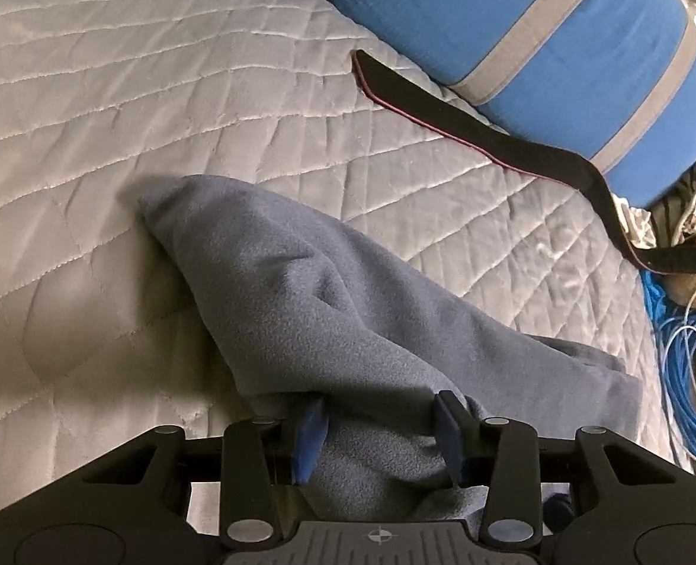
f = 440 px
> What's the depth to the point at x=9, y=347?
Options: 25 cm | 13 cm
13 cm
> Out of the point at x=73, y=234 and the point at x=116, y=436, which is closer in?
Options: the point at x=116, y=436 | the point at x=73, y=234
the point at x=116, y=436
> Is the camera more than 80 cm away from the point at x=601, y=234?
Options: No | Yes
No
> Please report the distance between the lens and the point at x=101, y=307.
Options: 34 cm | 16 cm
16 cm
